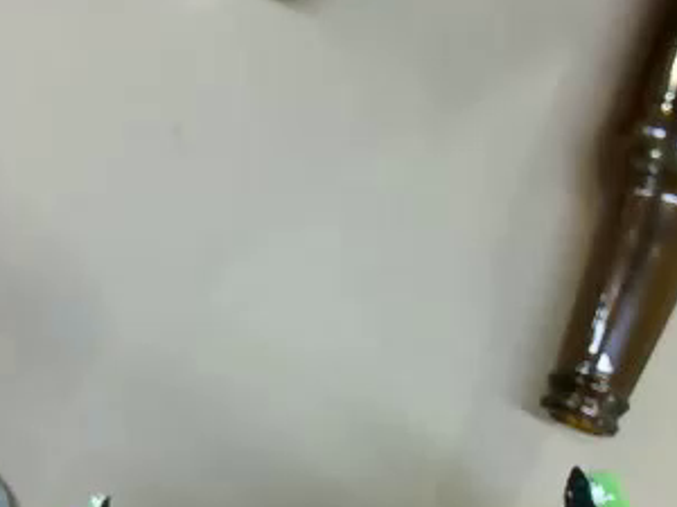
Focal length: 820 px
Between point (x=481, y=48) and point (x=125, y=429), the object deeper in the scene is point (x=481, y=48).
Along the camera's viewing axis, point (x=493, y=233) is 23.5 centimetres out.
Point (x=233, y=120) is at a depth of 23.3 centimetres.
Point (x=247, y=201) lies at roughly 22.8 centimetres from the camera.
